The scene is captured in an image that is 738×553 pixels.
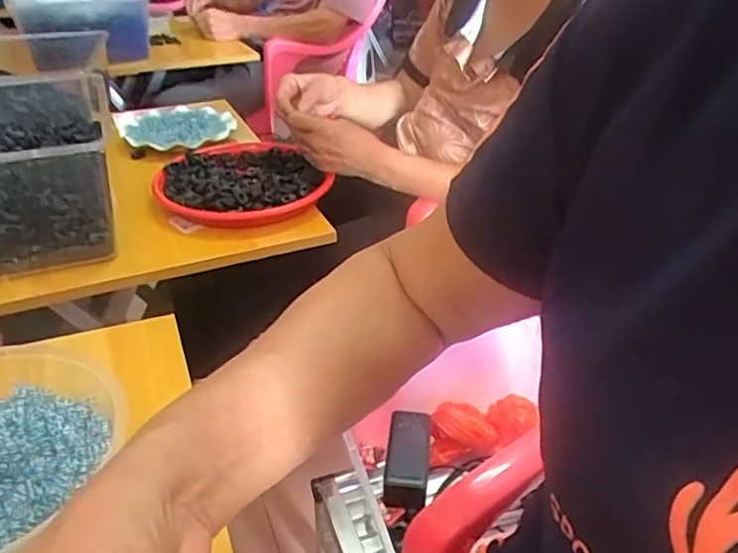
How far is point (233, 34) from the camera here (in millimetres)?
1693

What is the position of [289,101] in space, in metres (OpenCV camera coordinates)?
(-0.114, -0.249, 0.862)

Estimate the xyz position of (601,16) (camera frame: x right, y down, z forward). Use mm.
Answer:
(96, -107, 250)

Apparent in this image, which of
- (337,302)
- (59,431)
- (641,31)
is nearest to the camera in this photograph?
(641,31)

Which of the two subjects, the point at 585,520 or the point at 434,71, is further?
the point at 434,71

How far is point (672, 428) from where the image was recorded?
0.197 m

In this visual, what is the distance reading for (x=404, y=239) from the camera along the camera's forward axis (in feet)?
1.323

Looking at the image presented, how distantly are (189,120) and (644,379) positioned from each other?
0.951 m

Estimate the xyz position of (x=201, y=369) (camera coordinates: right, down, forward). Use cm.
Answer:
(-26.2, 14.6, 95.1)

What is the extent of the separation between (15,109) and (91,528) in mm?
840

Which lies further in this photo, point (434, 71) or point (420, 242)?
point (434, 71)

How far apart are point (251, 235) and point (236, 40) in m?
1.104

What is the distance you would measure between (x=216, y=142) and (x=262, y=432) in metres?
0.746

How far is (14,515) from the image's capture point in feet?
1.165

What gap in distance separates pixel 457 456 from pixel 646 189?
2.115 feet

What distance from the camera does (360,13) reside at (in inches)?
61.95

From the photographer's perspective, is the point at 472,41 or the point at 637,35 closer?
the point at 637,35

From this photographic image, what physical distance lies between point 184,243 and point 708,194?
0.652 m

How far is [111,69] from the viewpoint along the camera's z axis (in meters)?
1.476

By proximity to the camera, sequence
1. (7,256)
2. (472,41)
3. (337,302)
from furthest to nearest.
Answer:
(472,41), (7,256), (337,302)

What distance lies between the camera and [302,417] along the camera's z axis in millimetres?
306

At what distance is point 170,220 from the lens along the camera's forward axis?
2.558 ft

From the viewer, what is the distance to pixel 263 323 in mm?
954
